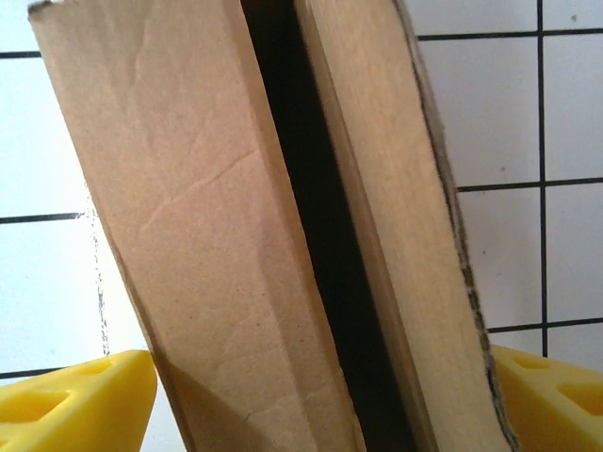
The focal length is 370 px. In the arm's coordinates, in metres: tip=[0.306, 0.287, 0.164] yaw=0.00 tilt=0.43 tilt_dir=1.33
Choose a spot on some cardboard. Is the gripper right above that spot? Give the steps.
Cardboard: at (200, 184)
Going straight down, the gripper lands at: (309, 367)
Error right in the image ≈ -0.023 m
Error up in the image ≈ 0.046 m
Image right, in the arm's axes = (cos(yaw), sin(yaw)) = (cos(0.00), sin(0.00)) = (1.000, 0.000)
Image up, in the arm's axes = (-sin(yaw), cos(yaw)) = (0.000, 1.000)
Move = error right × image right + error up × image up = -0.023 × (1.000, 0.000) + 0.046 × (0.000, 1.000) = (-0.023, 0.046) m
Goal = tip + move = (0.306, 0.287) + (-0.023, 0.046) = (0.283, 0.333) m
Distance to move = √((-0.023)² + 0.046²) = 0.051 m
Lined up (within 0.02 m)? 0.051 ≥ 0.02, so no
